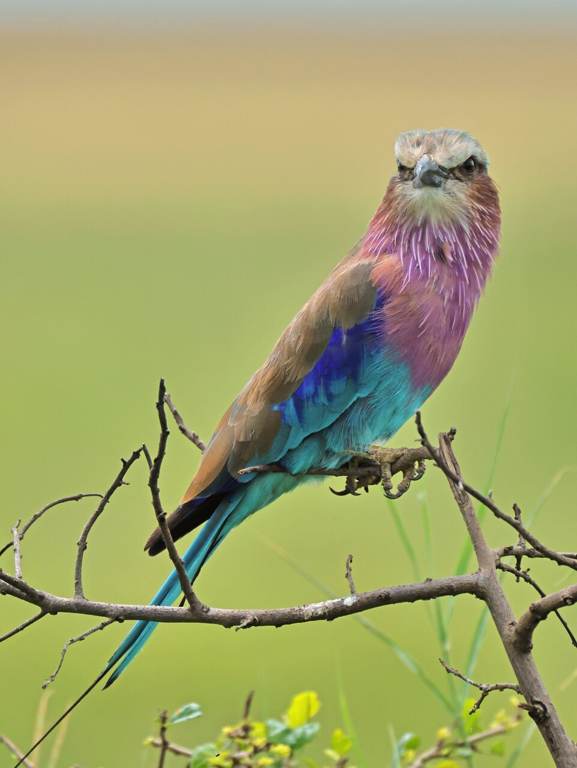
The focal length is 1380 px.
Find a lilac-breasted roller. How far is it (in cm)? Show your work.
Location: (349, 348)
Endpoints: (107, 682), (484, 152)
Span in the image = sqrt((484 - 107)**2 + (682 - 152)**2) = 650 px
Physical span ~ 27.0 cm
Depth = focal length * physical span / span in the image = 1380 * 27.0 / 650 = 57.3 cm
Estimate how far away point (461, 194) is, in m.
0.587
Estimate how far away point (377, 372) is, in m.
0.569
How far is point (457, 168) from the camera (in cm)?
58.2
